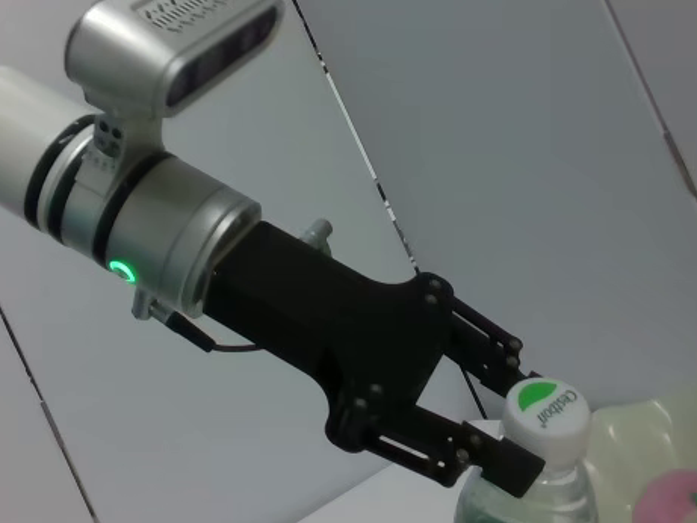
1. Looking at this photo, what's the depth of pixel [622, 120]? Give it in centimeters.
65 cm
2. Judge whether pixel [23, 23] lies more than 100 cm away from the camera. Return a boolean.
False
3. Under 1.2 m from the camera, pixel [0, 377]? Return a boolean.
True
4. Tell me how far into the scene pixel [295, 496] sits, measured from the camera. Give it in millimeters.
912 mm
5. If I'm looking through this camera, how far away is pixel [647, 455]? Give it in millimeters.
593 mm
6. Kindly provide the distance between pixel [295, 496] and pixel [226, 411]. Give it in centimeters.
11 cm
